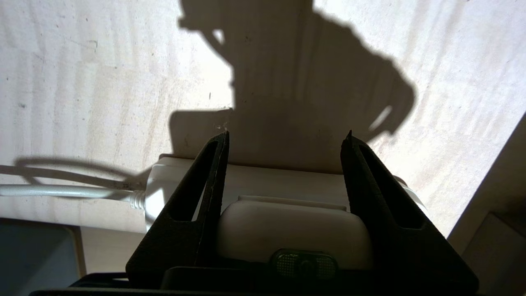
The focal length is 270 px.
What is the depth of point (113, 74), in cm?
14.5
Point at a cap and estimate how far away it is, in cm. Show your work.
Position in the image: (288, 234)
Edges: (219, 226), (369, 238)
Size in the image = sqrt((369 - 219)^2 + (238 - 226)^2) = 150 px
Actual size: about 4.5 cm
Distance = focal length * actual size / size in the image = 270 * 4.5 / 150 = 8.1 cm
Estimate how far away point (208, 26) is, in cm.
13.4
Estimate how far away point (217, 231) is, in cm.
8.2
